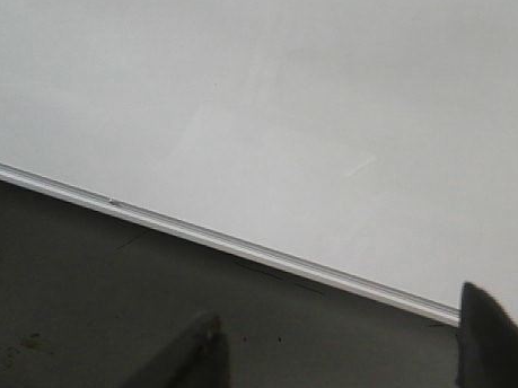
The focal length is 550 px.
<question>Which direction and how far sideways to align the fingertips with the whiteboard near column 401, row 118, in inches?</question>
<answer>Should be 1.6 inches to the right.</answer>
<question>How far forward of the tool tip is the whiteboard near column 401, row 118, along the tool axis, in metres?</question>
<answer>0.280 metres or so.</answer>
